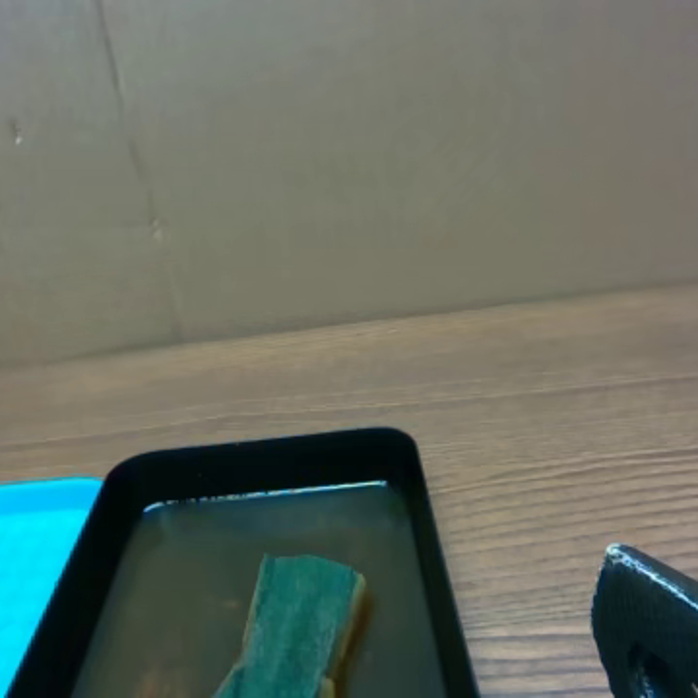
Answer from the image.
How far do I shift left or right to line up with the black tray at 206,507? Answer: Left by 0.055 m
In the approach direction, what's the distance between the fingertips and the black tray at 206,507? Answer: 0.252 m
